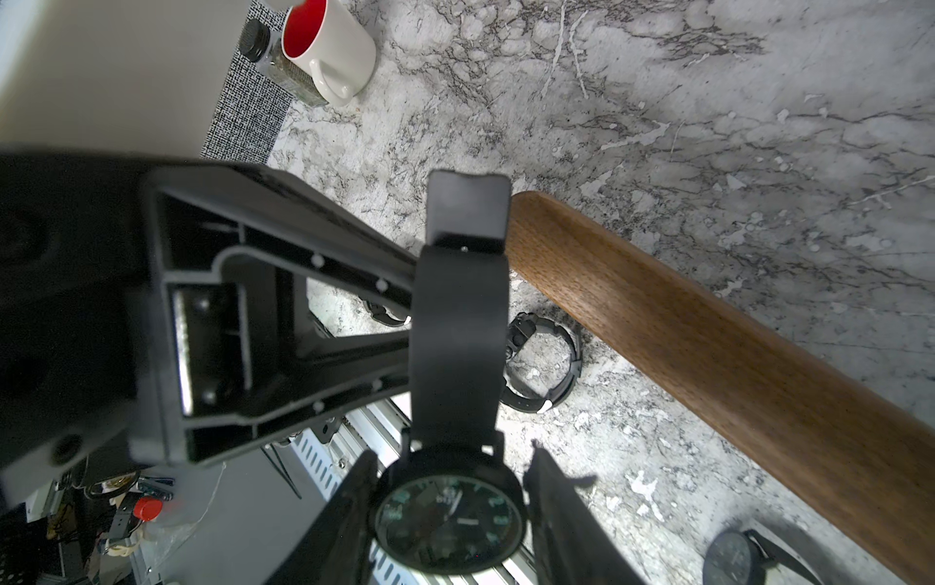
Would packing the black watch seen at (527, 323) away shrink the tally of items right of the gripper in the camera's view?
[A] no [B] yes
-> B
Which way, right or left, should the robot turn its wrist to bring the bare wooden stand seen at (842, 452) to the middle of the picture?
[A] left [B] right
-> B
